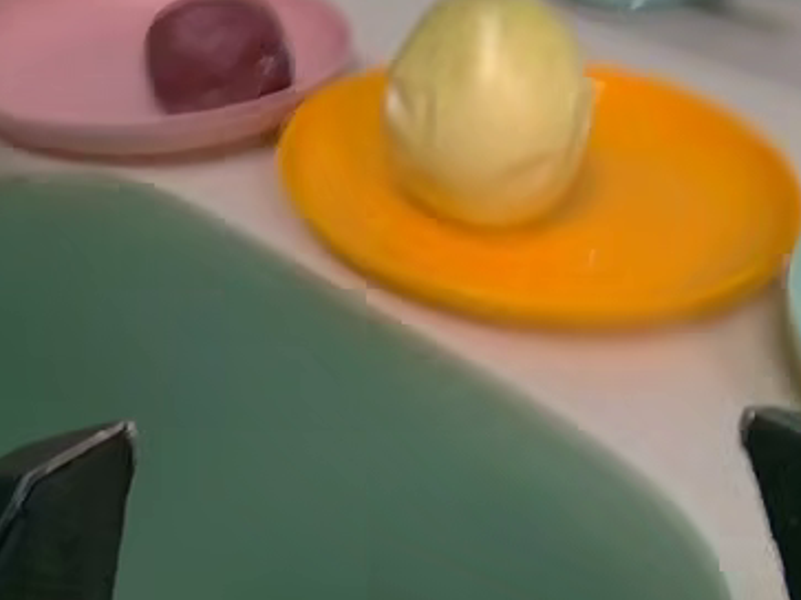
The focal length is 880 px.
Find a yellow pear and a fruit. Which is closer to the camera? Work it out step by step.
Yellow pear: at (490, 91), depth ≈ 28.1 cm
Fruit: at (217, 47), depth ≈ 35.0 cm
Comparison: 28.1 < 35.0
Closer to the camera: yellow pear
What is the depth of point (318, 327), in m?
0.278
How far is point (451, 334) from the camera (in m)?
0.282
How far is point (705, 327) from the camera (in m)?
0.287
